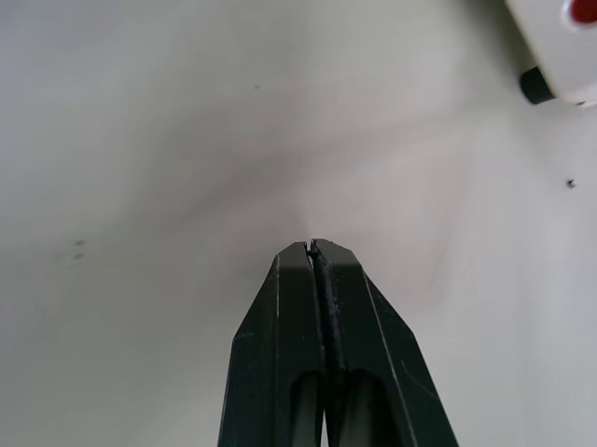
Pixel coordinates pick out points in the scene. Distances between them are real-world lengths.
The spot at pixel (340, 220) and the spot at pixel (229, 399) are 6.6 cm apart.
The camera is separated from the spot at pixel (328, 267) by 7.5 cm.
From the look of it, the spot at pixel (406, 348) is 6.1 cm from the camera.
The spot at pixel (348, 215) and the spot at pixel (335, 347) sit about 5.7 cm from each other.
